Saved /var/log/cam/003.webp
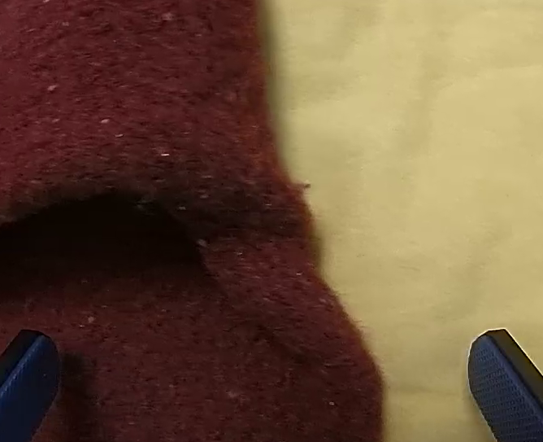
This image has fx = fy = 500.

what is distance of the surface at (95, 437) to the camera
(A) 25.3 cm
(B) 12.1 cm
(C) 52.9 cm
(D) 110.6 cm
(B)
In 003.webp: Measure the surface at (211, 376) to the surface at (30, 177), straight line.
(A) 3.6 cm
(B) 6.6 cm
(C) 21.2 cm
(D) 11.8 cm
(B)
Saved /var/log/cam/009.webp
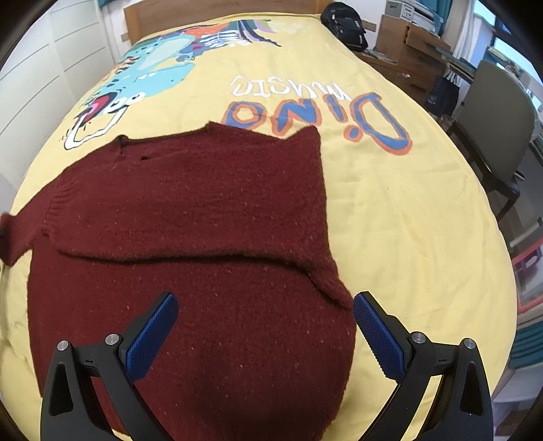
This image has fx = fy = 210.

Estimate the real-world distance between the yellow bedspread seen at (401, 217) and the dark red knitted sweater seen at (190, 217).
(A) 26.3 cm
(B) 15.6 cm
(A)
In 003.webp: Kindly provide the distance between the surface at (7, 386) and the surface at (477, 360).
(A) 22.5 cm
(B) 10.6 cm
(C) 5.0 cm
(B)
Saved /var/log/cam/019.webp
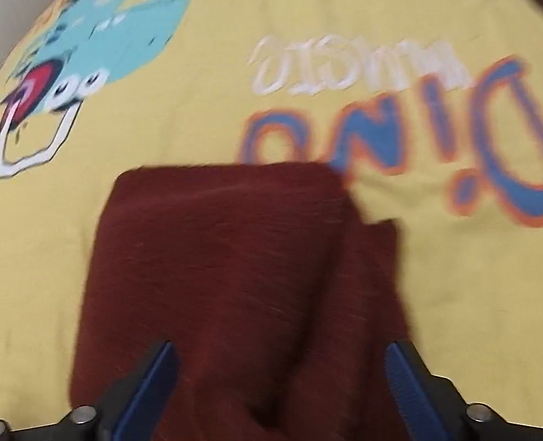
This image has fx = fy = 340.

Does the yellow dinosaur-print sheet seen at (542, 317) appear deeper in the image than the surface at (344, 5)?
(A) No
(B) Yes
(A)
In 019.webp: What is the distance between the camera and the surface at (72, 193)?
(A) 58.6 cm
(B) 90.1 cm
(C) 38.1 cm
(C)
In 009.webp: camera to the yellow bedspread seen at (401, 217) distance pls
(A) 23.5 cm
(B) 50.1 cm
(A)
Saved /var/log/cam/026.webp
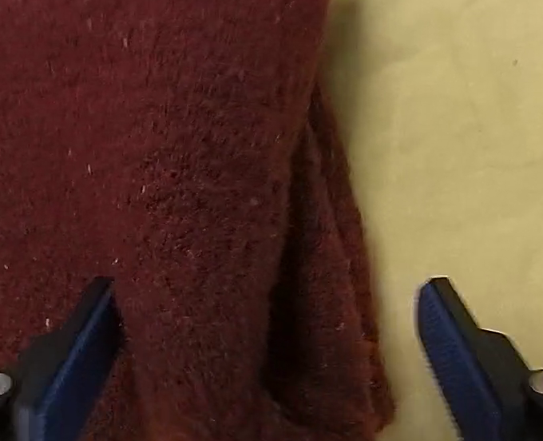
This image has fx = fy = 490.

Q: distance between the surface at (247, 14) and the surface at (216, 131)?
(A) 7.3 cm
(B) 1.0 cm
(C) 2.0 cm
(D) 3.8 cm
(D)
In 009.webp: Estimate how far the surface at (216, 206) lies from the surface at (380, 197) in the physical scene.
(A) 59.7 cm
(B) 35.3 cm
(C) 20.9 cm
(C)
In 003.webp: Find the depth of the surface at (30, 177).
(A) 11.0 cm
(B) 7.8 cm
(A)
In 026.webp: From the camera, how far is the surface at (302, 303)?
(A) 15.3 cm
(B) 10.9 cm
(A)
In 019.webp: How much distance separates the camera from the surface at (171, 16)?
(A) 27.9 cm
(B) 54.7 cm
(B)
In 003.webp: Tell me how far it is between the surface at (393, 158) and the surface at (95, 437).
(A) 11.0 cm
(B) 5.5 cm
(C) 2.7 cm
(A)
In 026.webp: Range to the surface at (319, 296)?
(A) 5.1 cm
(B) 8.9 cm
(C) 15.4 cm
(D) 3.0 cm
(C)
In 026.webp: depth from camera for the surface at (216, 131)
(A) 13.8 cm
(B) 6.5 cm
(A)
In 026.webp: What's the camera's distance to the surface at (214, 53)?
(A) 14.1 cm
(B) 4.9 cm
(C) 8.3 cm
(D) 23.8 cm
(A)
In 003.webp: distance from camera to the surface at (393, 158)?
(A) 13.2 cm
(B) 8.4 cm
(A)
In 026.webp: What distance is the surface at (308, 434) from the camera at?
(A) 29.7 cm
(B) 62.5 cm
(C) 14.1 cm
(C)
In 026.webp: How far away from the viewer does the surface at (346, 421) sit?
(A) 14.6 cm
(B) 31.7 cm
(A)
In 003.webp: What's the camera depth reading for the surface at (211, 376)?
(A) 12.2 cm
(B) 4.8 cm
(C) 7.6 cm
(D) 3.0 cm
(A)
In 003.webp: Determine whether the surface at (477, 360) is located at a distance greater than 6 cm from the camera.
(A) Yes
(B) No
(A)
